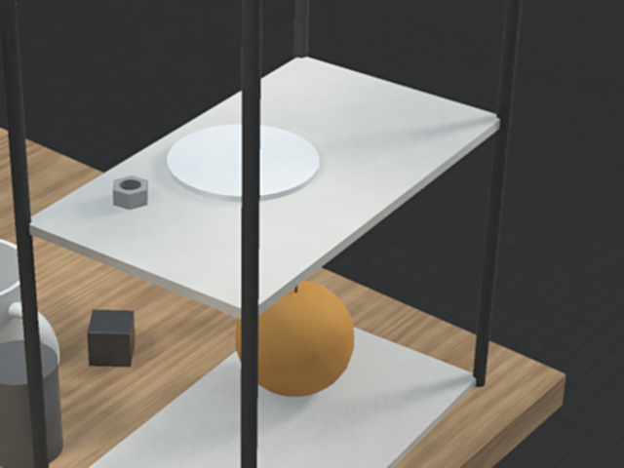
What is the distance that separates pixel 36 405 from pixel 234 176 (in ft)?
0.58

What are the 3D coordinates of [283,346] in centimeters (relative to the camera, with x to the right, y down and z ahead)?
(-1.9, 7.3, 106.8)

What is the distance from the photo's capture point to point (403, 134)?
3.322 ft

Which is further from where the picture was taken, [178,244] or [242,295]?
[178,244]

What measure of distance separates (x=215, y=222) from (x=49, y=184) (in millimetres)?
483

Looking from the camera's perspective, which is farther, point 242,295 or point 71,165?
point 71,165

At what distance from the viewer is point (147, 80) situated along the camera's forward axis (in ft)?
11.44

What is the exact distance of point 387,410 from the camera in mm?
1101

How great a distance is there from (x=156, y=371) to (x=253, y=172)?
381 millimetres

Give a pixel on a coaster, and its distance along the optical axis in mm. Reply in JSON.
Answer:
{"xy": [218, 163], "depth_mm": 966}

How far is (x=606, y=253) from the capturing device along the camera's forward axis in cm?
292.4

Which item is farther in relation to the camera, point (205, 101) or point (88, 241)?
point (205, 101)

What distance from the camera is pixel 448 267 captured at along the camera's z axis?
2.87 m

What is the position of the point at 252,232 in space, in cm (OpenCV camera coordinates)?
(-2.9, -0.1, 81.0)

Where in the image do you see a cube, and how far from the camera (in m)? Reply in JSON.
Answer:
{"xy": [111, 337], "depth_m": 1.134}

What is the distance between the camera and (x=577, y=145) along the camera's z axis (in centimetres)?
327.9

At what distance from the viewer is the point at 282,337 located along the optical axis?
42.05 inches

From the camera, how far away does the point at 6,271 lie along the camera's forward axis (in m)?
1.14

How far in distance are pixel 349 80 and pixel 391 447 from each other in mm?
239
